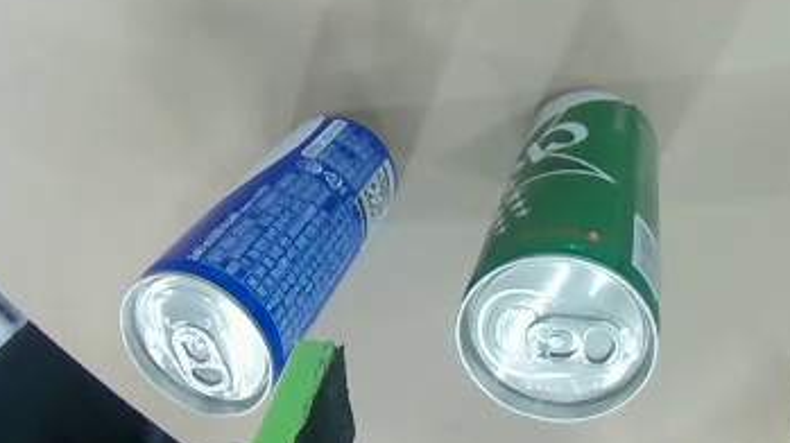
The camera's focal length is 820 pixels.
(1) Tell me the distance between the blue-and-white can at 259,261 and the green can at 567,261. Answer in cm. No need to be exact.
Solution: Approximately 10 centimeters.
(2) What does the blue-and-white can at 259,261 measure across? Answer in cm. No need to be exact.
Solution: Approximately 5 centimeters.
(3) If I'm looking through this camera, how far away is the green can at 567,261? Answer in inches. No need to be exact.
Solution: Approximately 8 inches.
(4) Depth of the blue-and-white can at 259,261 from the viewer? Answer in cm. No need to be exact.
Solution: Approximately 23 centimeters.
